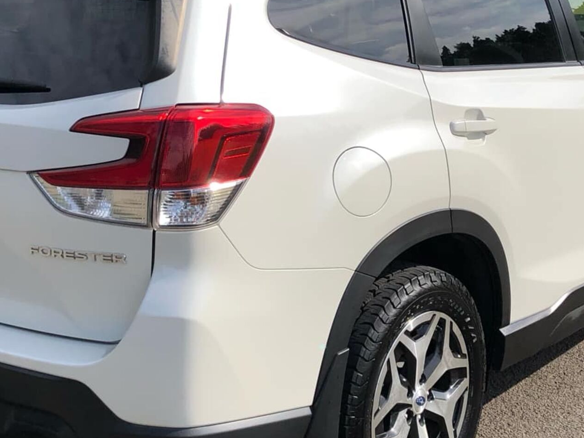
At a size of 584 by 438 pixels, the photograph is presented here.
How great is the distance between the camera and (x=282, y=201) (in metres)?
2.64

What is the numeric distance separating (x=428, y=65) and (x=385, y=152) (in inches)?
16.3

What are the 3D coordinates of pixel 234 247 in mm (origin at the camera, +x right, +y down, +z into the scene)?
(-133, 65, 2567)

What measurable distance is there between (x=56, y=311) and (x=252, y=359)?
0.49m

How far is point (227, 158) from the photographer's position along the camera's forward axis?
2.55m

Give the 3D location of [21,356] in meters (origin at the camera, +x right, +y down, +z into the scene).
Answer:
(-0.65, 0.33, 2.67)

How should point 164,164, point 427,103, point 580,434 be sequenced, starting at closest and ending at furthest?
point 164,164, point 427,103, point 580,434

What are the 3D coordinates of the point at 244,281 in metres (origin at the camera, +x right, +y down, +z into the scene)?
(-0.11, 0.15, 2.60)

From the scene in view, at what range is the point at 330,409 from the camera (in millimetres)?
2850

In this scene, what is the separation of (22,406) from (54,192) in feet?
1.76

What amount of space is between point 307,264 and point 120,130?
1.86ft

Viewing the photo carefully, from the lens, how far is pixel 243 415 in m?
2.68

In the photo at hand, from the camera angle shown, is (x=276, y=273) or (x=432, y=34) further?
(x=432, y=34)

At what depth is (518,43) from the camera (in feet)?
11.8

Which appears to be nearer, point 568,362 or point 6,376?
point 6,376

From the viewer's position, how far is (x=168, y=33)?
258 centimetres

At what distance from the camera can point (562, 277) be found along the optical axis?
373cm

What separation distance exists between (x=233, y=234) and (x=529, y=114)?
131cm

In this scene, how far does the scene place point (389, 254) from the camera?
2920mm

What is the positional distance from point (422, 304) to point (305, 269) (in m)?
0.49

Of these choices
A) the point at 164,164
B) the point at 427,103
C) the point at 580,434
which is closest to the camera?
the point at 164,164

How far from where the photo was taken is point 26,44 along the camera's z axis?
9.12 feet
